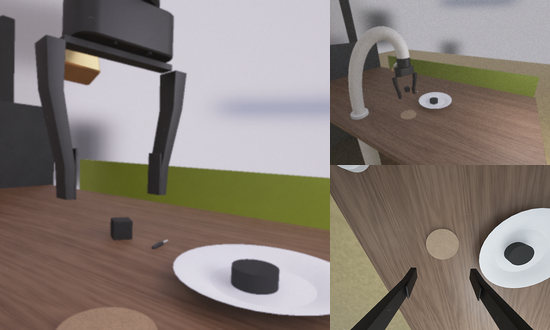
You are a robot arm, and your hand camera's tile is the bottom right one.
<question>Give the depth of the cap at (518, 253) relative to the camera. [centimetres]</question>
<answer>About 22.3 centimetres.</answer>
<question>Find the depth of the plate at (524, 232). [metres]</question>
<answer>About 0.224 metres.</answer>
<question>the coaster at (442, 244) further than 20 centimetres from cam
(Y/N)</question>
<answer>Y.</answer>
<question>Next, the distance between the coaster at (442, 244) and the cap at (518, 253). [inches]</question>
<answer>About 7.4 inches.</answer>
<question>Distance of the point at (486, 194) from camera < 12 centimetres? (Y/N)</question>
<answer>N.</answer>
